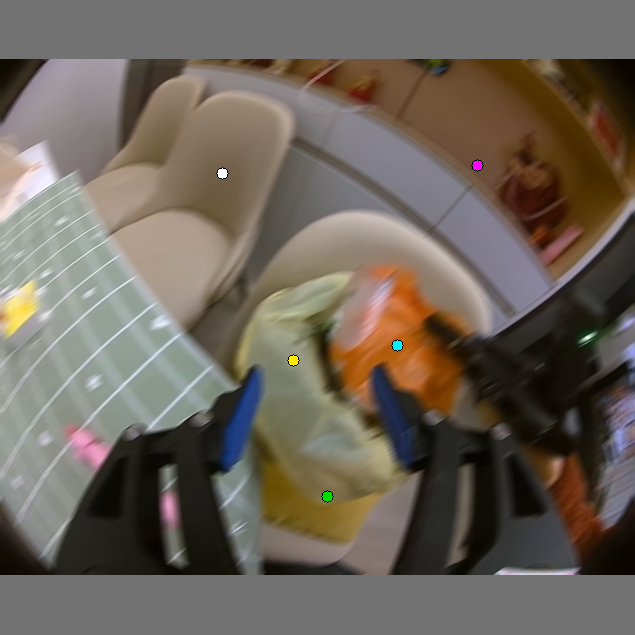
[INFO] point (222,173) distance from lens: 60.6 cm
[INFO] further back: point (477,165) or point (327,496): point (477,165)
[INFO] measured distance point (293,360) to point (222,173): 68.2 cm
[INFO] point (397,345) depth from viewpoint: 18.4 cm
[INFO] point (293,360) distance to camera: 16.9 cm
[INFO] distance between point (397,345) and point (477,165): 88.7 cm
